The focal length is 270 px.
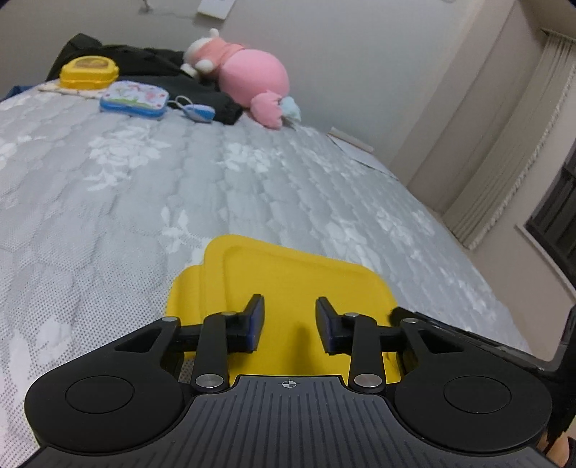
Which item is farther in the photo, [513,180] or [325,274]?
[513,180]

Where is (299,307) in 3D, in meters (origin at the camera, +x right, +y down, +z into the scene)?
(0.008, 0.048, 0.181)

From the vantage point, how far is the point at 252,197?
1.354 feet

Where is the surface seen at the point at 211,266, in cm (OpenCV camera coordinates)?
(-5.0, 1.8, 17.0)

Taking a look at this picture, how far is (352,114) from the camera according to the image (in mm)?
1176

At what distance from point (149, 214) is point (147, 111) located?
0.321 m

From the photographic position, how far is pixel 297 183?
1.770ft

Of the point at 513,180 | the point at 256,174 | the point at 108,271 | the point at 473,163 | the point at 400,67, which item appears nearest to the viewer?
the point at 108,271

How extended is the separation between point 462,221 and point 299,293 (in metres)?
1.730

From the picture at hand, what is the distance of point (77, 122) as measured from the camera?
0.336 m

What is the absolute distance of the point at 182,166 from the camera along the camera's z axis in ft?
1.274

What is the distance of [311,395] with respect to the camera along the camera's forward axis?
57 millimetres

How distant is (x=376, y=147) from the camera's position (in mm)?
1309

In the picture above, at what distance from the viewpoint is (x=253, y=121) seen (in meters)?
0.776

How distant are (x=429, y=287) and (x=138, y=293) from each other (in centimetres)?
47.9

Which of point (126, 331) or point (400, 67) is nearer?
point (126, 331)

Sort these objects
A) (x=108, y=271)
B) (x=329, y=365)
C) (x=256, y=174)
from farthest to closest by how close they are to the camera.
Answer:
1. (x=256, y=174)
2. (x=108, y=271)
3. (x=329, y=365)

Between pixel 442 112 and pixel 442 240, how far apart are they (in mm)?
919

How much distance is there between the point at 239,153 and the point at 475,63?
150.2 centimetres

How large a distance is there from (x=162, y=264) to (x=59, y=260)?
0.336 ft

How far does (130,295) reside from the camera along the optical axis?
0.636 feet

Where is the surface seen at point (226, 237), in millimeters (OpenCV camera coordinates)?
(-46, -1, 199)

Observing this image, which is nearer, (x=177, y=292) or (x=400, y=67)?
(x=177, y=292)
